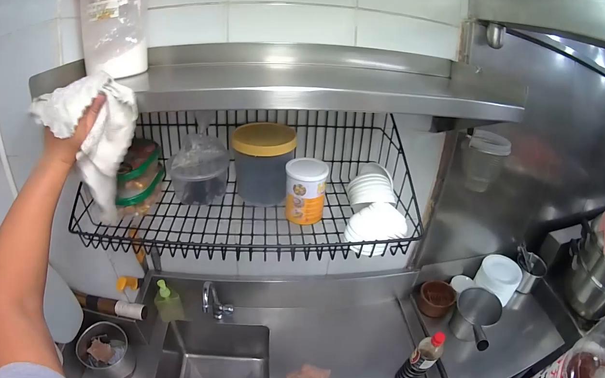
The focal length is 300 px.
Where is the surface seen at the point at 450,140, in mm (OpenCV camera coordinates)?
(438, -132, 789)

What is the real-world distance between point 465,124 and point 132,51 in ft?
2.812

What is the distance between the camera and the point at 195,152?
0.618 m

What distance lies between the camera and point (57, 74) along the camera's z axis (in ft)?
1.360

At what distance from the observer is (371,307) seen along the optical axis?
110.5 cm

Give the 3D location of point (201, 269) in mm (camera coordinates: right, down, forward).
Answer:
(-334, 275, 936)

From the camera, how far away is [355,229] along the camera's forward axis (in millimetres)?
573

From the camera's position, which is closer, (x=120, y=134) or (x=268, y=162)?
(x=120, y=134)

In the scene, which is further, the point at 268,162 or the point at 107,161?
the point at 268,162

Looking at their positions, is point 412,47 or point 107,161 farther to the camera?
point 412,47

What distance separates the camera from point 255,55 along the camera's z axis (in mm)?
721

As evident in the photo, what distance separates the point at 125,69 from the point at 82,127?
8.63 inches

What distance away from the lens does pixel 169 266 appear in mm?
935

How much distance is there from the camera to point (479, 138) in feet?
2.126

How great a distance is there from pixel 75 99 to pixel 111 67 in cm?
20.3

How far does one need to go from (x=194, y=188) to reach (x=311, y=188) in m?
0.268

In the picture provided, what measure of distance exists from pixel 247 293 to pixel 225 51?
77.6cm

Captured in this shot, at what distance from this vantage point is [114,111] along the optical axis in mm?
359

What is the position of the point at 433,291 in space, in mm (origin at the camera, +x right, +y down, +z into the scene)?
(510, 403, 1028)

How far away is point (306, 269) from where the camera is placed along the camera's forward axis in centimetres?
96.9

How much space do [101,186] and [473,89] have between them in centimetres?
86.8
